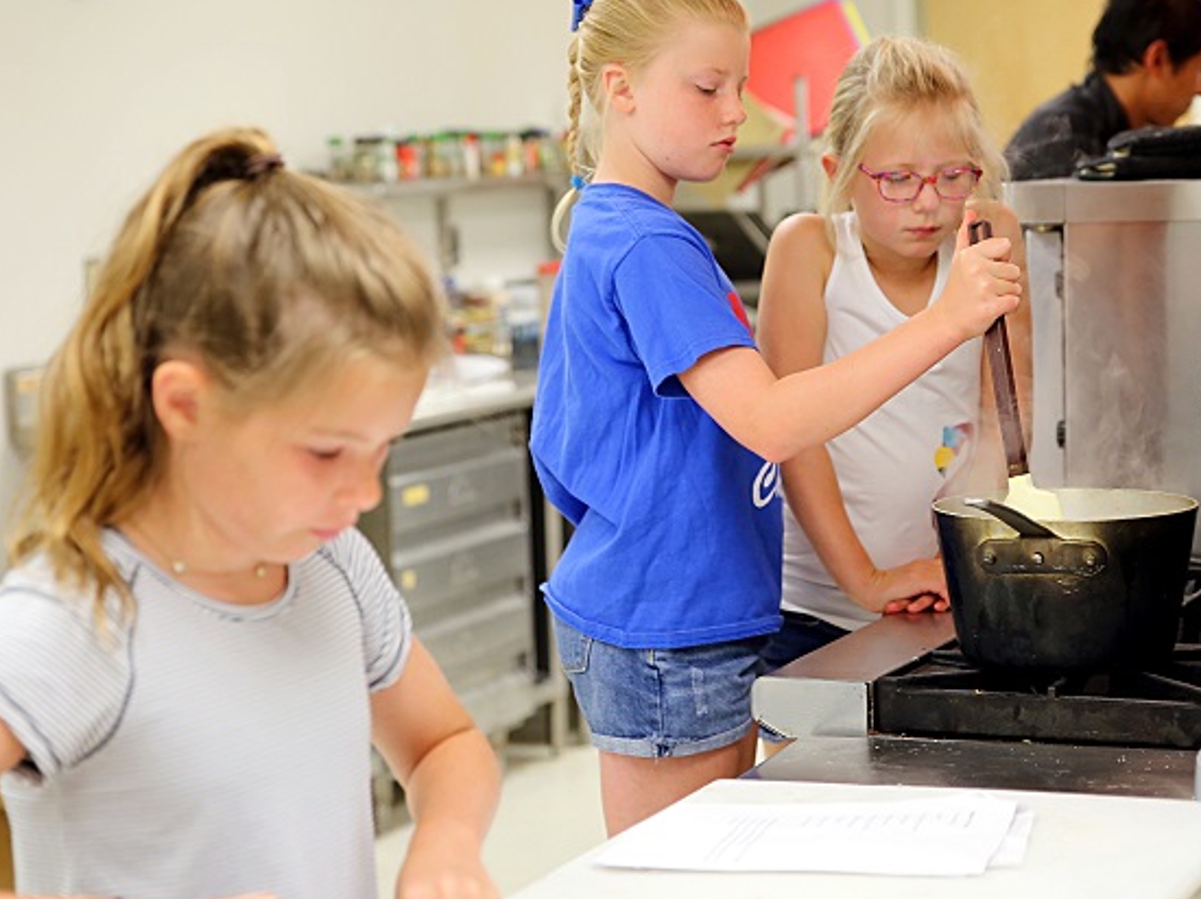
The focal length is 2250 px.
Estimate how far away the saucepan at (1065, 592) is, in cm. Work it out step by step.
Edge pixels: (940, 557), (1191, 557)
True span ≈ 19.9 cm
Span in the image = 1191 - 940 = 251 px
Depth = focal length × true span / span in the image = 2250 × 19.9 / 251 = 178.4 cm
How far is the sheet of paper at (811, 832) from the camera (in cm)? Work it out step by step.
Edge pixels: (603, 847), (1024, 845)
True span ≈ 28.9 cm
Span in the image = √((1024 - 603)² + (847 - 845)²) = 421 px
Depth = focal length × true span / span in the image = 2250 × 28.9 / 421 = 154.5 cm
